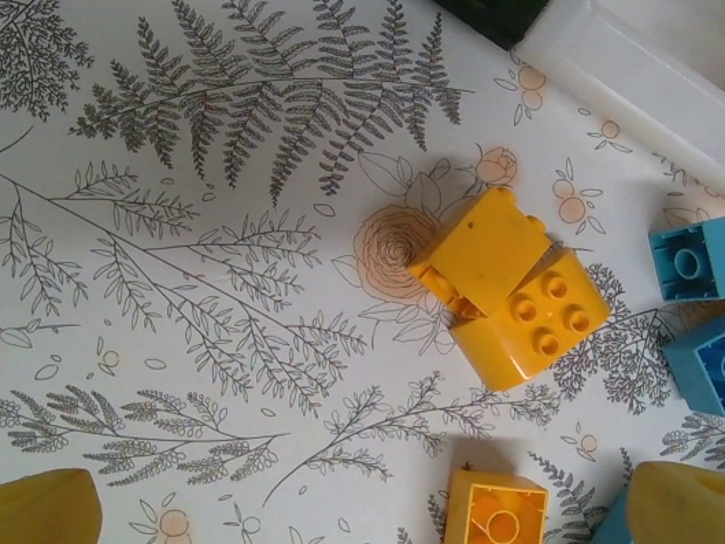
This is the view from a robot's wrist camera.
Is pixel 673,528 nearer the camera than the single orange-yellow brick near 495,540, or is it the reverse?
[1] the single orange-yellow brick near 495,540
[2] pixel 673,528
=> 2
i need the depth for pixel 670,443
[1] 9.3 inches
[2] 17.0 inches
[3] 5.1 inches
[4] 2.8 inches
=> 1
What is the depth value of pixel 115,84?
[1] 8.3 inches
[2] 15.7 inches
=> 1
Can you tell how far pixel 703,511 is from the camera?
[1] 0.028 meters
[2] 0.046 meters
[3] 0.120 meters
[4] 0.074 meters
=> 4
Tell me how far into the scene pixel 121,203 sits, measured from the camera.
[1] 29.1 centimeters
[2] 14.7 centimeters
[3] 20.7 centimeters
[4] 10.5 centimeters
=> 3
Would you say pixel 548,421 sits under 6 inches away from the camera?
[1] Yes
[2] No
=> 2
